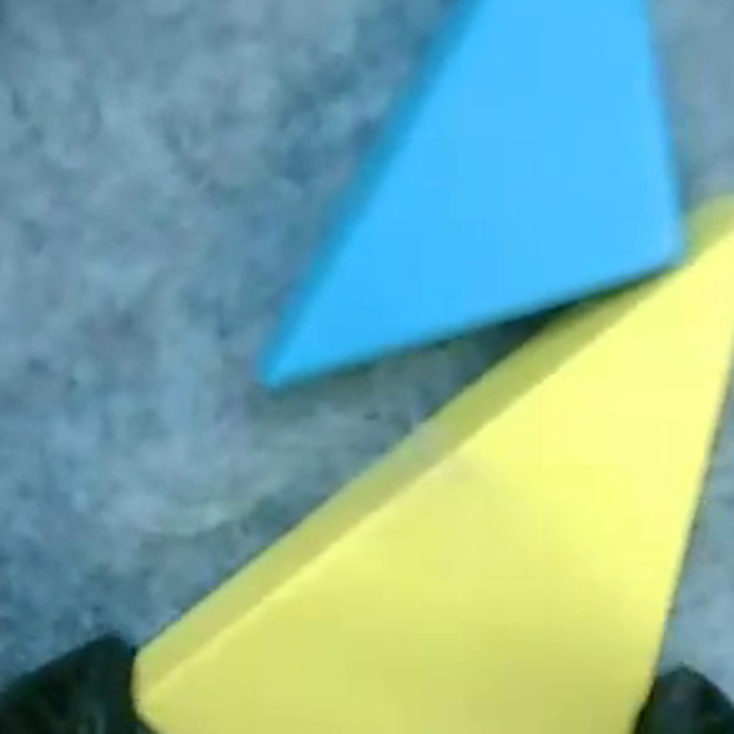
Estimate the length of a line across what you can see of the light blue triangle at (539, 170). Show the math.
True size ≈ 2.4 cm
Edge pixels: (405, 99), (680, 245)
Size in the image = √((680 - 405)² + (245 - 99)²) = 311 px
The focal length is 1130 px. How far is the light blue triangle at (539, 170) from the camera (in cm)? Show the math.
Depth = focal length · true size / size in the image = 1130 · 2.4 / 311 = 8.7 cm
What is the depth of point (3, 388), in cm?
10.1
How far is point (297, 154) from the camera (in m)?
0.092
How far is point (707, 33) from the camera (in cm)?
8.8
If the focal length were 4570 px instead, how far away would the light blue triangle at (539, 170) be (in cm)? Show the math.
Depth = focal length · true size / size in the image = 4570 · 2.4 / 311 = 35.3 cm
